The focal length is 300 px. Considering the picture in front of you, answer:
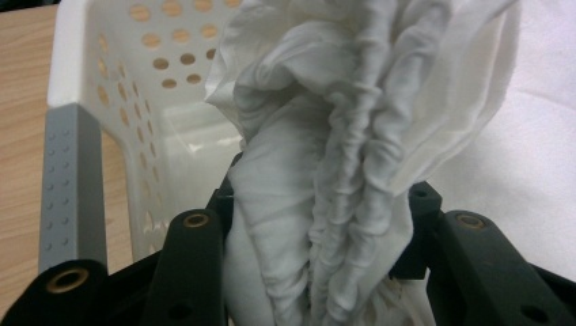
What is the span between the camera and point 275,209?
3.23 inches

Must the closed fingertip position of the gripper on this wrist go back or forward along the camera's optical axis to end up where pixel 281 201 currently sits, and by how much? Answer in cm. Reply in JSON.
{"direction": "back", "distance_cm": 3.1}

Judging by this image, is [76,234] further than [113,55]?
No

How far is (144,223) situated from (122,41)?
96mm

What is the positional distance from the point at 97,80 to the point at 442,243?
0.132 meters

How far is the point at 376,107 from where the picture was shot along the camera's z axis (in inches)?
2.56

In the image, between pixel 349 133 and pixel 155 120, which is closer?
pixel 349 133

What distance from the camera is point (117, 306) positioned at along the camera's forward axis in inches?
2.43

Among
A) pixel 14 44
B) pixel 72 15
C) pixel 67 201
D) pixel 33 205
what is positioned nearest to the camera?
pixel 67 201

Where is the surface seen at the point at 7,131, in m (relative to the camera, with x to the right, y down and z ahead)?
(-0.178, -0.020, 0.186)

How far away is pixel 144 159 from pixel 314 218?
0.335 ft

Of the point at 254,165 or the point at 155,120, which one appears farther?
the point at 155,120

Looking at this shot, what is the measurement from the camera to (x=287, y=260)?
7.7 centimetres

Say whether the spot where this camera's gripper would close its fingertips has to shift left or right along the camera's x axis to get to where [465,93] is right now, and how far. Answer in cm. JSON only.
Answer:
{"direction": "right", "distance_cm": 3.3}

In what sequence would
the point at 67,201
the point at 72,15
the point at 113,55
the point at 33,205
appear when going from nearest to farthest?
the point at 67,201 → the point at 72,15 → the point at 113,55 → the point at 33,205

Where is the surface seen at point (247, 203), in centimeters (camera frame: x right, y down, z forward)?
(-1.1, 1.1, 8.3)

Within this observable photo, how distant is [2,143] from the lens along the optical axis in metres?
0.182

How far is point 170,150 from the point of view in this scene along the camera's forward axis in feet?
0.601

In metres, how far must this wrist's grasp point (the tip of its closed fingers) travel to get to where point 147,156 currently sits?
0.090

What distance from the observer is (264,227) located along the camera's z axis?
0.080m

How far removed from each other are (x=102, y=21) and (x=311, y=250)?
0.447ft

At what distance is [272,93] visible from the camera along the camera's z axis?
88mm

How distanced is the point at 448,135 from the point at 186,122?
16.2cm

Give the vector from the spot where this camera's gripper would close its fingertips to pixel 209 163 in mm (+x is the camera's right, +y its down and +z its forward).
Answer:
(-58, -7, 68)

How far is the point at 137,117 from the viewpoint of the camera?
151 mm

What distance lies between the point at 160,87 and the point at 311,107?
0.129 metres

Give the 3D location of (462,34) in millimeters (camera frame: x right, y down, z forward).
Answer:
(38, -28, 64)
